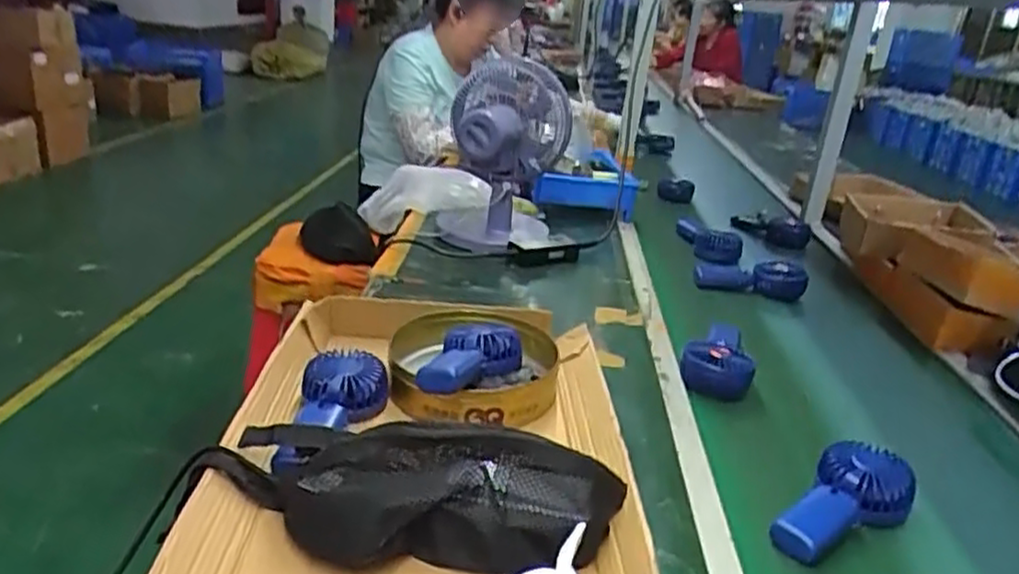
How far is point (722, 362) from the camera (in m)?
0.933
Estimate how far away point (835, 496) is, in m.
0.691
